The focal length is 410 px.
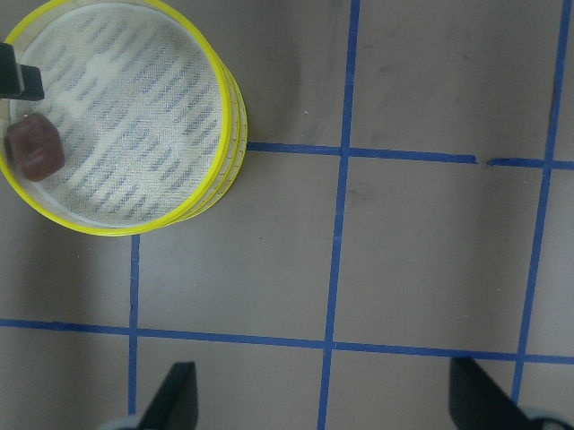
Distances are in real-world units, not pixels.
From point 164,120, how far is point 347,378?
37.0 cm

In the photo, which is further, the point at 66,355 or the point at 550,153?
the point at 66,355

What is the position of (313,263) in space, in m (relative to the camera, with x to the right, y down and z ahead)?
(0.025, 0.062, 0.498)

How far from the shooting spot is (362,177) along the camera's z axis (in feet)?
1.589

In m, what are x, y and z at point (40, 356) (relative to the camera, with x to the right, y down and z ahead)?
(-0.319, 0.184, 0.523)

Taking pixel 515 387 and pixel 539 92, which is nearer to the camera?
pixel 539 92

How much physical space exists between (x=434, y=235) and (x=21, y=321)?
52.1 cm

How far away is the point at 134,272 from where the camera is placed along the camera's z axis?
506mm

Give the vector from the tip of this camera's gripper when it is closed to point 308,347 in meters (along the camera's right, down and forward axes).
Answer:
(0.010, 0.107, 0.351)

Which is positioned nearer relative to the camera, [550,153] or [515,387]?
[550,153]

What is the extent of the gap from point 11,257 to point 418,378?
0.524m

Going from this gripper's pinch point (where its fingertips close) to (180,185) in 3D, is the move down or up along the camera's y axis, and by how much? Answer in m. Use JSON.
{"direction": "up", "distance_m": 0.086}

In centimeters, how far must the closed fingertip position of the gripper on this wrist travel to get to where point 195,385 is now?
4.7

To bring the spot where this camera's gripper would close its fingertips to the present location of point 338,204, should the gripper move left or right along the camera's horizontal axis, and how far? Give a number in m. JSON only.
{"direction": "right", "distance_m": 0.044}

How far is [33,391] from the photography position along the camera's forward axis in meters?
0.528

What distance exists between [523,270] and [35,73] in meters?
0.523

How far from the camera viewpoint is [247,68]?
1.550 ft

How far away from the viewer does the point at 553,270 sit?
491 millimetres

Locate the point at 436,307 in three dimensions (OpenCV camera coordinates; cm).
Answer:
(17.4, 11.6, 50.1)

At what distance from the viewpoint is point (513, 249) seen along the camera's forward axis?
49.0 cm

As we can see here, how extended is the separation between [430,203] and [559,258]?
16.7 cm

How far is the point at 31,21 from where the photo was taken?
1.171 feet

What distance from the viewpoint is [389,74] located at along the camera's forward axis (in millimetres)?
469

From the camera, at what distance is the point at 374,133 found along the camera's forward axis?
47.8cm

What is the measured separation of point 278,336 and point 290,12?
1.247 feet
